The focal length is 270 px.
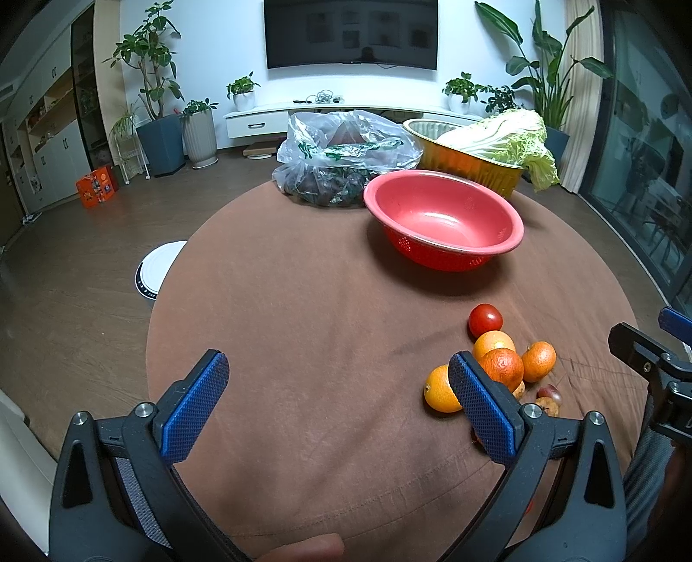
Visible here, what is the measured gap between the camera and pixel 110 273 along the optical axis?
1047mm

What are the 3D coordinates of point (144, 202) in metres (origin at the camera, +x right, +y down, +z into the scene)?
(-1.492, -0.586, 1.609)

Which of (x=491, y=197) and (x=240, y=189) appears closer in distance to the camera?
(x=491, y=197)

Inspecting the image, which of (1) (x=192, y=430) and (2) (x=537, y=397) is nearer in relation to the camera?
(1) (x=192, y=430)

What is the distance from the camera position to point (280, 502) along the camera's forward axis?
0.124 meters

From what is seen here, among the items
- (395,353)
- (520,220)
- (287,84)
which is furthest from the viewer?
(287,84)

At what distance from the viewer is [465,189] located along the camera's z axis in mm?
338

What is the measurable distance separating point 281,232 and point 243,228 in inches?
2.38

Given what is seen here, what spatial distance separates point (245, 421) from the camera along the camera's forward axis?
6.59 inches

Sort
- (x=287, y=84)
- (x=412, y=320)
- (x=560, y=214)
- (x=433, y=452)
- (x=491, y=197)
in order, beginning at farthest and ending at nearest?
(x=287, y=84) → (x=560, y=214) → (x=491, y=197) → (x=412, y=320) → (x=433, y=452)

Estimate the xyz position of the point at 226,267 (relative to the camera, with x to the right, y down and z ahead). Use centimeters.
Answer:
(-13.0, -1.3, 29.5)

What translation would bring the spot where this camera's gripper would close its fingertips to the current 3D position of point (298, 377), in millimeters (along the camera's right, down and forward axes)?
(-30, 42, 66)

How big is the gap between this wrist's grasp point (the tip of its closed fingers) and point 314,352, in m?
0.089

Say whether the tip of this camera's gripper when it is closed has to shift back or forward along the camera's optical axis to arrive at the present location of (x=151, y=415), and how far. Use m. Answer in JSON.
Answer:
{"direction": "back", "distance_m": 0.072}

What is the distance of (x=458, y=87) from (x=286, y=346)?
210.2 centimetres

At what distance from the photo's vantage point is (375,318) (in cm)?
23.9

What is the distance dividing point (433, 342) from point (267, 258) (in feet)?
0.661

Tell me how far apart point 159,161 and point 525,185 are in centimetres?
310.2

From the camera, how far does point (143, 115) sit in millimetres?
1604

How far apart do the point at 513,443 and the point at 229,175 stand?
2.110m

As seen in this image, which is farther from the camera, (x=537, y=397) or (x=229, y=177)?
(x=229, y=177)

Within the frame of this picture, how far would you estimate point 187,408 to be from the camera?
0.069m

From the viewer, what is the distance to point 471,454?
0.466 feet

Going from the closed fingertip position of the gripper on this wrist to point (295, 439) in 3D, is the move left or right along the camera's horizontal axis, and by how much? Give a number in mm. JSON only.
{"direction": "left", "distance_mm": 29}

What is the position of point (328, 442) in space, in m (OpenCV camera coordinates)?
(-0.007, 0.112, 0.158)

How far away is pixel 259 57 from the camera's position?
4.963ft

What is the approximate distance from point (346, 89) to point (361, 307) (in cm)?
215.9
